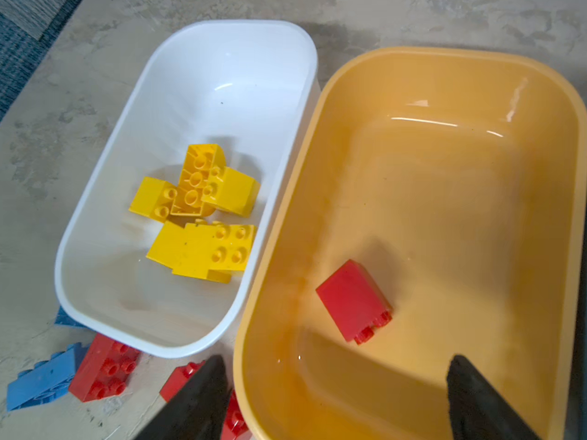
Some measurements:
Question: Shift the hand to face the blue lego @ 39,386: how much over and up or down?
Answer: 233 mm to the left, then 138 mm down.

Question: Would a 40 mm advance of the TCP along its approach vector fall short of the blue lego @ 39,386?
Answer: Yes.

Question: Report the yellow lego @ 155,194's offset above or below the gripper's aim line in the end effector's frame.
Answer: 25 mm down.

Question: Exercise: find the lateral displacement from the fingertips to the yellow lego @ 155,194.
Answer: 159 mm to the left.

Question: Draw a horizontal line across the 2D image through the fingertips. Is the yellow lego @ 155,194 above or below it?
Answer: Above.

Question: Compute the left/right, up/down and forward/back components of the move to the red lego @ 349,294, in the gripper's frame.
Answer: 7 mm to the right, then 53 mm down, then 97 mm forward.

